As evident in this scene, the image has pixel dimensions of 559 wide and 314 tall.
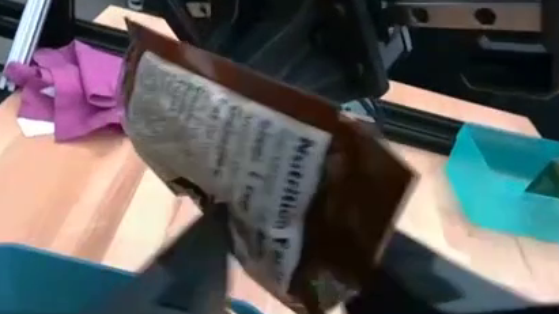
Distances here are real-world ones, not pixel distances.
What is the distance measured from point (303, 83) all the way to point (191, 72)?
70 mm

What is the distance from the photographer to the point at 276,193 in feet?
0.289

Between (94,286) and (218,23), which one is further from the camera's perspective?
(94,286)

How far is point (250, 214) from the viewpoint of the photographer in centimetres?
9.3

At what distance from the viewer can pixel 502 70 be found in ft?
0.515

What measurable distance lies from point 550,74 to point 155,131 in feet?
0.400

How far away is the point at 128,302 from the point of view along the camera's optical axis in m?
0.059

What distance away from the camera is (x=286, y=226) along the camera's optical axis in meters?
0.088

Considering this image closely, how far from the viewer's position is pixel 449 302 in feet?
0.211

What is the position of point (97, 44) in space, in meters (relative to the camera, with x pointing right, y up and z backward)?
(-0.255, 0.158, -0.589)

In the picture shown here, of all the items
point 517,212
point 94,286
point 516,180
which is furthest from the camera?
point 516,180

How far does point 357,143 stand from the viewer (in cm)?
7.7

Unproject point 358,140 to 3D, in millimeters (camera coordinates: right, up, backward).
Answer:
(13, 3, -77)

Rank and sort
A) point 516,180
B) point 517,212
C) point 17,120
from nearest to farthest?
point 17,120 < point 517,212 < point 516,180

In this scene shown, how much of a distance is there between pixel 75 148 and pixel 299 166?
1.363 ft

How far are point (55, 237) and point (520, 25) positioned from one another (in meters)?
0.354

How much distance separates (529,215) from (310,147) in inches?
20.26

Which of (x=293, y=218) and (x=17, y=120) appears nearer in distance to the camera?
(x=293, y=218)

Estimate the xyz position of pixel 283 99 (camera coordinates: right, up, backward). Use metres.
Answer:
(0.001, 0.011, -0.087)

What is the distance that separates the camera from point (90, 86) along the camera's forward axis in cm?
46.3

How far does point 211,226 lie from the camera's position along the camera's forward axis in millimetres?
90

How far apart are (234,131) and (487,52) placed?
0.357ft
